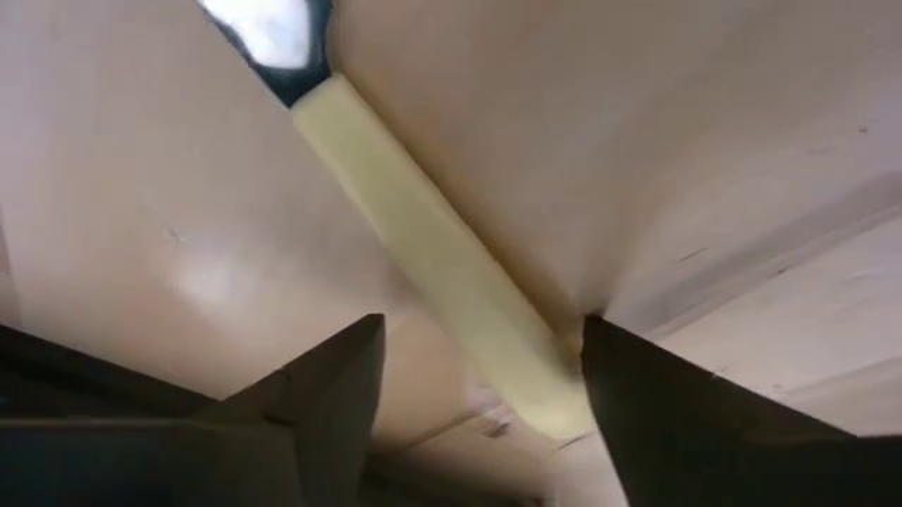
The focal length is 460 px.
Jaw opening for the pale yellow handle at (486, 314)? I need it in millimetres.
15 millimetres.

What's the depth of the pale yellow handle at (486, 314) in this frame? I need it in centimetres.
9.2 centimetres.

